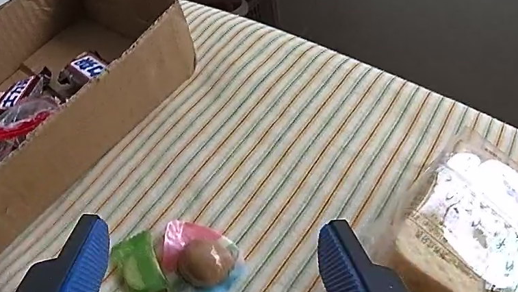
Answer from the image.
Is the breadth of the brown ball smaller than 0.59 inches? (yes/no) no
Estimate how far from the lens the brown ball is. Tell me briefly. Estimated at 7.9 inches.
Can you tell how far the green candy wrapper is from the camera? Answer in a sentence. It's roughly 8.6 inches from the lens.
